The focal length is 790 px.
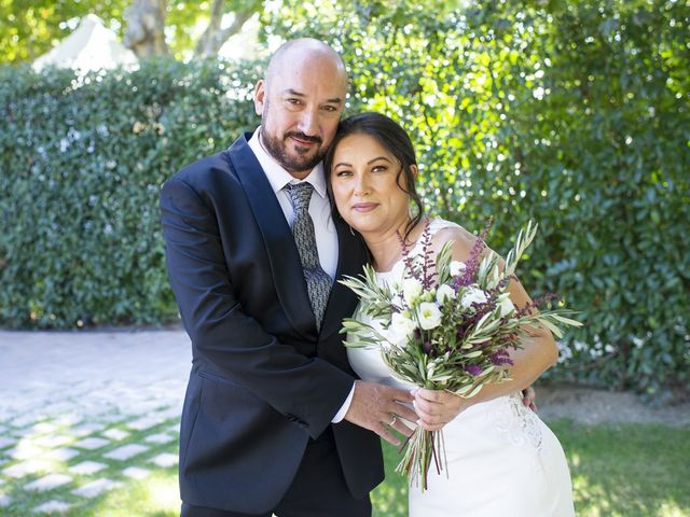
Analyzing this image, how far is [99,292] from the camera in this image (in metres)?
9.38

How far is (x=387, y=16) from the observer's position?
19.8 ft

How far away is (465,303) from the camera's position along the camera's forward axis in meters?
2.17

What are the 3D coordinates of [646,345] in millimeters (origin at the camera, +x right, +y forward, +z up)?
(2229, 5879, -642)

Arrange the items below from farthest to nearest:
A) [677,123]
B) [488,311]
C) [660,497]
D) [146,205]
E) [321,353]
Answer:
[146,205]
[677,123]
[660,497]
[321,353]
[488,311]

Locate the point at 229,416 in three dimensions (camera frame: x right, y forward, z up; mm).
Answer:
(-379, 2602, -517)

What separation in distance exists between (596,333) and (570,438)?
860 millimetres

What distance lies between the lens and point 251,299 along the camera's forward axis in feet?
8.43

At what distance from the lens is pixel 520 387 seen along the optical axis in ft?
8.66

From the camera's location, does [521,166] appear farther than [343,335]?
Yes

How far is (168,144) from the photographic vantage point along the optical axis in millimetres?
8797

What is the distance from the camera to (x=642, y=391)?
6.10 meters

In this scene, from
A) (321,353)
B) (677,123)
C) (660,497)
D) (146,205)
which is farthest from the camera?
(146,205)

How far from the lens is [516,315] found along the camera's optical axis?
90.1 inches

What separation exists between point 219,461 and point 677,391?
4.58 meters

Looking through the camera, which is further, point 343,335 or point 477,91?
point 477,91

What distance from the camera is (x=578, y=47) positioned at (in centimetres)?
575

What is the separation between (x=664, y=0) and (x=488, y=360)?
4.25 m

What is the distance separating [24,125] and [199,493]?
7749 millimetres

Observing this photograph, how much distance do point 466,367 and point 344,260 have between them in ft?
2.28

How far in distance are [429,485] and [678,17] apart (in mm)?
4209

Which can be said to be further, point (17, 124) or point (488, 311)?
point (17, 124)

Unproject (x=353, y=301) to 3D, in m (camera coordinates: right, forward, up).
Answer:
(0.03, 2.69, -0.14)
